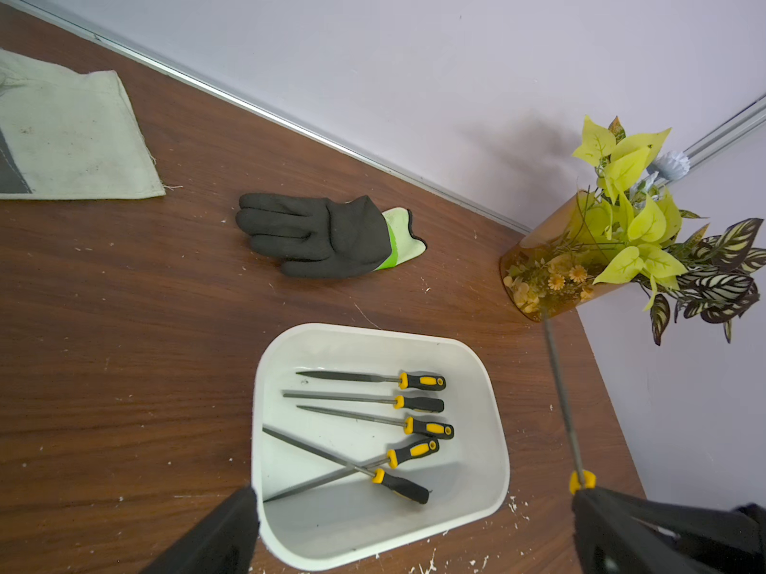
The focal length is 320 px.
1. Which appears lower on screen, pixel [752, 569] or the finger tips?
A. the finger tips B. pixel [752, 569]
B
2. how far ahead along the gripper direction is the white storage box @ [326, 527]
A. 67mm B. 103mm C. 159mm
B
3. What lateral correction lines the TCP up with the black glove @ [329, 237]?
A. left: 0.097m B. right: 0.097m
A
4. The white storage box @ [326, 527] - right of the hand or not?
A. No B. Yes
A
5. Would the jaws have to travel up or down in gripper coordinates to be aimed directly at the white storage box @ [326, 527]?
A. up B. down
B
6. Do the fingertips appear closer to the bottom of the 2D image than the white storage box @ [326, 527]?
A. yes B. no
B
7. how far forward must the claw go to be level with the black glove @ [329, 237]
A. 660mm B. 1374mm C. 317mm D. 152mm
C
